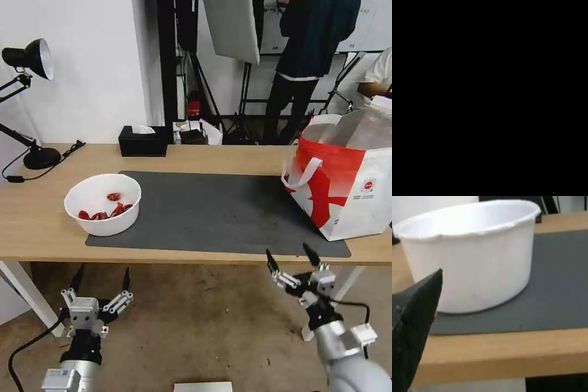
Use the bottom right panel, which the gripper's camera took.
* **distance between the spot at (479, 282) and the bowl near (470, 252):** 3.7 cm
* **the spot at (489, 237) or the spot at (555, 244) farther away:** the spot at (555, 244)
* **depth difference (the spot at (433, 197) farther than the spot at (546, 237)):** 29.7 cm
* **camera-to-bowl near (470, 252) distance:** 29.7 cm
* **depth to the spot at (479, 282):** 31.9 cm
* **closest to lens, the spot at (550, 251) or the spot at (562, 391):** the spot at (550, 251)
